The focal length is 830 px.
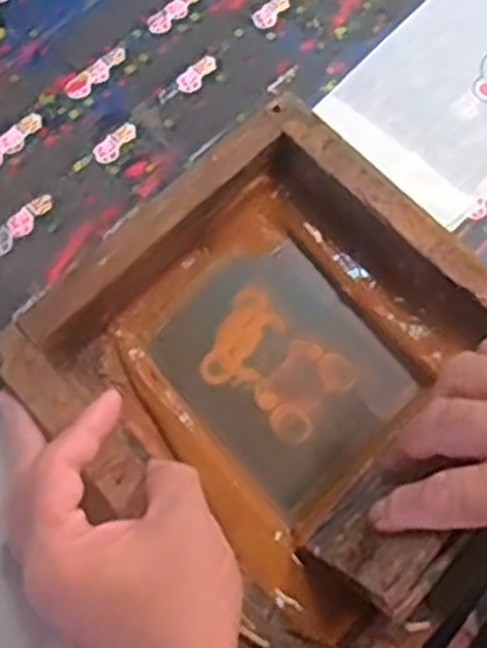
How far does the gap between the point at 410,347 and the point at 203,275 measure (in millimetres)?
133

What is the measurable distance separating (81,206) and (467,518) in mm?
302

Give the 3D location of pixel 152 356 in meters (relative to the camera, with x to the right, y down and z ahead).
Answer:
(-0.053, 0.018, 0.494)

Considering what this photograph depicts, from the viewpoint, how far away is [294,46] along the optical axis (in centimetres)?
56.9

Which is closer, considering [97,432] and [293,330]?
[97,432]

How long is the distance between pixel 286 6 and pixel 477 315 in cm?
27.3

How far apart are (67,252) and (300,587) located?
0.24 metres

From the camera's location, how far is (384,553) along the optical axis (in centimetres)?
39.6

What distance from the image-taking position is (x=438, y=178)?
0.53 metres

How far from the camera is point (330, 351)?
49.7 centimetres

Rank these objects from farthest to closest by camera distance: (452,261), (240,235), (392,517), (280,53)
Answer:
(280,53) > (240,235) > (452,261) > (392,517)

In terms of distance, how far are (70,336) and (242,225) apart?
0.416 feet

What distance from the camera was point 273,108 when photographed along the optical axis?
0.50 metres

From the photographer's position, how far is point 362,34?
1.884 ft

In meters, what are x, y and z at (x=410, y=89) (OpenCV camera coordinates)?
(0.115, -0.161, 0.554)

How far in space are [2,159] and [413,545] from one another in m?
0.35

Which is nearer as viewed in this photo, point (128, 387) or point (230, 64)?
point (128, 387)

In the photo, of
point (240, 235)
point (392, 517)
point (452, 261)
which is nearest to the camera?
point (392, 517)

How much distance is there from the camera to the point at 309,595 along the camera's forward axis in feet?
1.45

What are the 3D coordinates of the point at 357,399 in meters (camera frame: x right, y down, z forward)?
(0.067, 0.043, 0.491)

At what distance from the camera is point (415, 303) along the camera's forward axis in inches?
19.41

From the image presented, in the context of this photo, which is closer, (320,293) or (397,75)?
(320,293)

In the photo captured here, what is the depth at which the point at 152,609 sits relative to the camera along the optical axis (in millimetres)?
375
